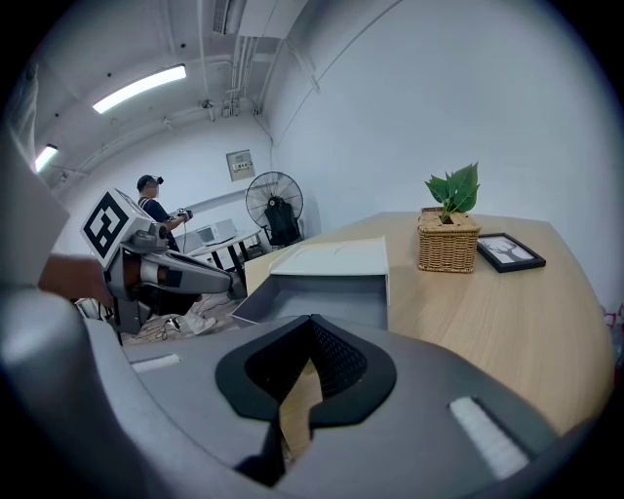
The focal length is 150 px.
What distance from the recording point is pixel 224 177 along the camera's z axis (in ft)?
7.538

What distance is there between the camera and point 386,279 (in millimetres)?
216

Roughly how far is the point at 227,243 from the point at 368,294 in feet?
5.212

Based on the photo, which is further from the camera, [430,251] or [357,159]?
[357,159]

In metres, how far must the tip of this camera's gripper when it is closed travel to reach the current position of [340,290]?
0.185

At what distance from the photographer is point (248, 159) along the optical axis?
2.415 meters

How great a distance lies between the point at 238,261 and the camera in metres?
1.683

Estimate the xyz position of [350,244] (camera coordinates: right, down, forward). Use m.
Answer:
(0.089, -0.001, 0.350)

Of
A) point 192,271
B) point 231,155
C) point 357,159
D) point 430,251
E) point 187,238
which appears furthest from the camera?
point 231,155

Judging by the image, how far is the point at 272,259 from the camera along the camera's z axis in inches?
23.99

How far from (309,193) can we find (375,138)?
1.191 meters

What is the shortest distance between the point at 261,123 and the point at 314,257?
10.915 feet

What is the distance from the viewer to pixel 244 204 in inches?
100.36

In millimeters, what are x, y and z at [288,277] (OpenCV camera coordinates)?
(-54, 70, 308)

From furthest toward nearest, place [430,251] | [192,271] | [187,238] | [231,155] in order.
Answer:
[231,155]
[187,238]
[430,251]
[192,271]

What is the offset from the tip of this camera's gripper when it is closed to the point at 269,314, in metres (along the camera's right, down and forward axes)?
(-0.083, 0.090, 0.171)

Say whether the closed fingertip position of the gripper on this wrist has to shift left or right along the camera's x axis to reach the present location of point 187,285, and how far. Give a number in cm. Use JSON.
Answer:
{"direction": "left", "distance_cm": 13.0}

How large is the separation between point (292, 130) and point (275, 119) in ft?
2.253

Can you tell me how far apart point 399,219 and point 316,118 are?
4.472 feet

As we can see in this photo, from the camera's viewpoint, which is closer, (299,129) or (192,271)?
(192,271)

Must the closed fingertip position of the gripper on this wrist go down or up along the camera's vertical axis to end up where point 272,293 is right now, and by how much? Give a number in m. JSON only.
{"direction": "down", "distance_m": 0.056}

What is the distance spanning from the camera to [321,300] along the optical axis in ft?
0.911

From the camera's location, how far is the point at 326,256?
321mm

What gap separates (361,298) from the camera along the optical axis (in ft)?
0.832

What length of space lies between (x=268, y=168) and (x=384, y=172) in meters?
2.398

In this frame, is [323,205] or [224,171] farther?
[224,171]

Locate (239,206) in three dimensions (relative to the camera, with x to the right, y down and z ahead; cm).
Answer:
(-137.5, -71.5, 251.8)
